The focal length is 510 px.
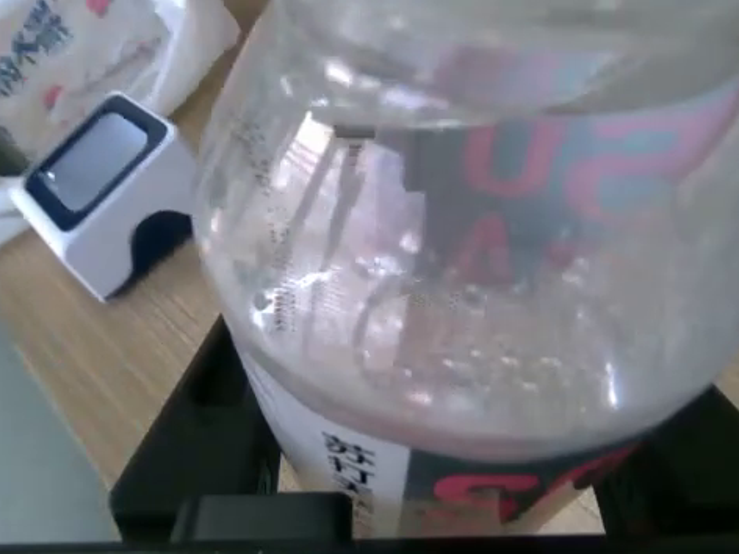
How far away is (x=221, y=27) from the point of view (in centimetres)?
45.2

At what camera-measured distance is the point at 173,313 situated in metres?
0.347

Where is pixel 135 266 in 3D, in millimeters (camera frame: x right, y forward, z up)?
(-157, 343, 7)

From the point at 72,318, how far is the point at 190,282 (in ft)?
0.291

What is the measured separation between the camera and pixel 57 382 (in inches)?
13.18

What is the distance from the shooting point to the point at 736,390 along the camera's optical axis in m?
0.249

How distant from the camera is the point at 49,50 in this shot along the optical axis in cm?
50.8

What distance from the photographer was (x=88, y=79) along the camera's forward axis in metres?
0.530

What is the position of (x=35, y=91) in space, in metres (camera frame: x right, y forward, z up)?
(-0.336, 0.510, 0.186)

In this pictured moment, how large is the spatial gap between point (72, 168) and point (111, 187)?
0.046 metres

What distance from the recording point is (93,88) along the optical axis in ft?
1.751

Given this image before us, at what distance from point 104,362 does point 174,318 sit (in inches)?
2.05

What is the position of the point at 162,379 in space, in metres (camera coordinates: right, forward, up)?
(-0.129, 0.318, -0.064)

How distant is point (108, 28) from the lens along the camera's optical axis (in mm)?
526

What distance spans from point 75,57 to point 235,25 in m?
0.186

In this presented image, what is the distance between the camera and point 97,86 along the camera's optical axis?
0.535 m
